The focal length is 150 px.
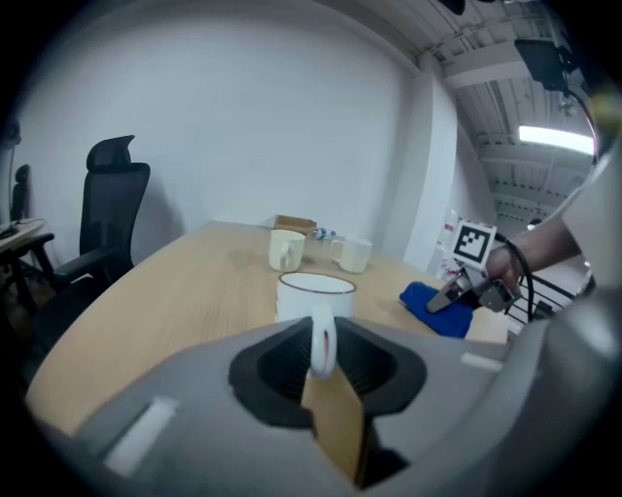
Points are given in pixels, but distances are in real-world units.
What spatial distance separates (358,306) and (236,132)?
955 mm

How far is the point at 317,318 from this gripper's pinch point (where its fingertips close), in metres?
0.012

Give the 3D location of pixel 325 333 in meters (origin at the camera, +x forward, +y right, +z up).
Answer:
(0.097, 0.007, -0.063)

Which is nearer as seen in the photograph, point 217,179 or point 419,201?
point 217,179

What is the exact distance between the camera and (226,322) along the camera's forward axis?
0.561 feet

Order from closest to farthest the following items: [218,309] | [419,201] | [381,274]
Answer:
[218,309]
[381,274]
[419,201]

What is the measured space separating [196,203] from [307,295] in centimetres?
88.8

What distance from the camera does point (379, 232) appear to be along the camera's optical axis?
1170 millimetres

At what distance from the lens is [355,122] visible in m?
0.795

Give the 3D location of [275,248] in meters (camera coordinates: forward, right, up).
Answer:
(0.337, -0.094, -0.003)

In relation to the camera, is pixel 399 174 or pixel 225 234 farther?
pixel 399 174

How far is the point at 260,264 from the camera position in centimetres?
36.5

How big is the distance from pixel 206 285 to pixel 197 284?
1.7cm

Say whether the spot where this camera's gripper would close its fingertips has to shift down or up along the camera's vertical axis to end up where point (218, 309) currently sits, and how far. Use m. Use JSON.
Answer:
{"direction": "down", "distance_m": 0.042}

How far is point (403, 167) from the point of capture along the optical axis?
1030 mm

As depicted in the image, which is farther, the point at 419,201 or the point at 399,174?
the point at 399,174

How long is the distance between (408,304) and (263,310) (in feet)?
0.986

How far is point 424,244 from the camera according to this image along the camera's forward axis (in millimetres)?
1082

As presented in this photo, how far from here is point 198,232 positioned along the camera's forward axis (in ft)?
1.569

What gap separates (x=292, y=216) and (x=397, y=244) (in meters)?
0.853

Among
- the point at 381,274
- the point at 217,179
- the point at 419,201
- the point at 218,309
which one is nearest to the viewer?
the point at 218,309

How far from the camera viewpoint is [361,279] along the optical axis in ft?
1.346

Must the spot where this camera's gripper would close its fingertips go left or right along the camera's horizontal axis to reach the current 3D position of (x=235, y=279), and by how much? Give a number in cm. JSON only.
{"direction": "left", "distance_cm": 17.2}

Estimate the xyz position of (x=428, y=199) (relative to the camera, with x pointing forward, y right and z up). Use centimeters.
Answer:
(93.7, 87.0, 36.5)

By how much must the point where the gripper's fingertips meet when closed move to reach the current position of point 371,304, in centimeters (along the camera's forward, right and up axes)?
(18.4, 11.4, -7.3)

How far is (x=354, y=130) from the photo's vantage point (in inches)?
32.07

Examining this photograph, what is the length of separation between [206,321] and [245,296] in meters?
0.081
